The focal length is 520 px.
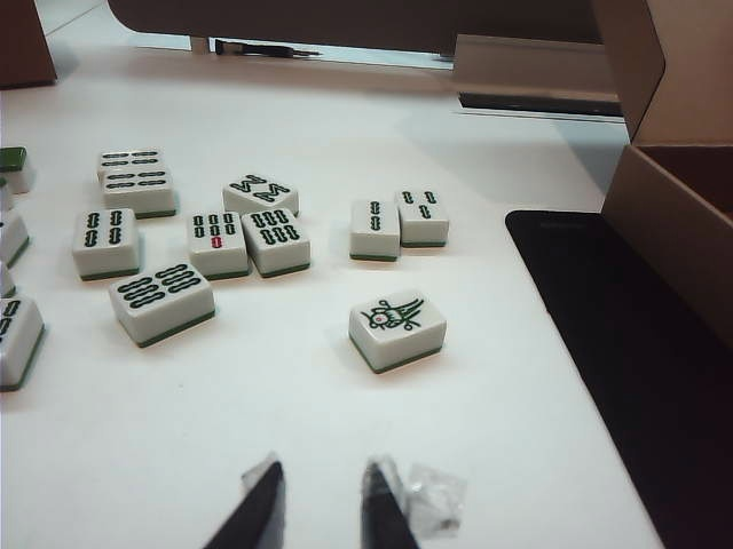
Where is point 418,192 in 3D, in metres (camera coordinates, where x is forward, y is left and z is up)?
(0.380, -0.031, 0.061)

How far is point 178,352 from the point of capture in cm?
26.9

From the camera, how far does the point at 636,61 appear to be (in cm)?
37.6

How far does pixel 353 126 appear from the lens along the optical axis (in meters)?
0.522

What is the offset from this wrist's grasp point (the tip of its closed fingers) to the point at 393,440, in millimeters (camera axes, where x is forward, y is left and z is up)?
(142, -17, -37)

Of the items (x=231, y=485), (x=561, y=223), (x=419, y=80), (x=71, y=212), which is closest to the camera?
(x=231, y=485)

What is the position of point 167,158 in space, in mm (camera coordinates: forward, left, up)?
(438, 175, 99)

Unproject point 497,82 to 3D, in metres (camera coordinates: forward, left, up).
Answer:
(0.661, -0.154, 0.245)

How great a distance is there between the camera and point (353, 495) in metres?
0.215

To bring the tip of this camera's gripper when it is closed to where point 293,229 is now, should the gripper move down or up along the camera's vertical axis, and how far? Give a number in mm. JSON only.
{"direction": "up", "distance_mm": 67}

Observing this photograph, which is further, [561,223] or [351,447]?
[561,223]

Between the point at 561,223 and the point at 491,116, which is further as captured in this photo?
the point at 491,116

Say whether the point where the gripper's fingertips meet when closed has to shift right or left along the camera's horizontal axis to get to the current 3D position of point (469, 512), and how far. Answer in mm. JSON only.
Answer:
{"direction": "right", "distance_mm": 47}

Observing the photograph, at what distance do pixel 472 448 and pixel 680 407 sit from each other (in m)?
0.113

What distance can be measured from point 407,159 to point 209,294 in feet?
0.831

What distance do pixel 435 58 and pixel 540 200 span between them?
386mm

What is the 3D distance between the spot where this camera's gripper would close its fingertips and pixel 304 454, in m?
0.141

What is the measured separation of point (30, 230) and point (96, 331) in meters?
0.119

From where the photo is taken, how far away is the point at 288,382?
0.259m

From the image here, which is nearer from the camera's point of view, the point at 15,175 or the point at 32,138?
the point at 15,175

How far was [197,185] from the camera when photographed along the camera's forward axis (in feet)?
1.335

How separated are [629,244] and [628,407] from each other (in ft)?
0.525

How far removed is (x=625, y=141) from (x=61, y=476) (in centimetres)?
56.0

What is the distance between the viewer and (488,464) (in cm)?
23.1

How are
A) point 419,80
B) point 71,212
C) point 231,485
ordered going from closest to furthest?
point 231,485 → point 71,212 → point 419,80

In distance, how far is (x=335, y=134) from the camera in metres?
0.503

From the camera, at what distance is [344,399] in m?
0.254
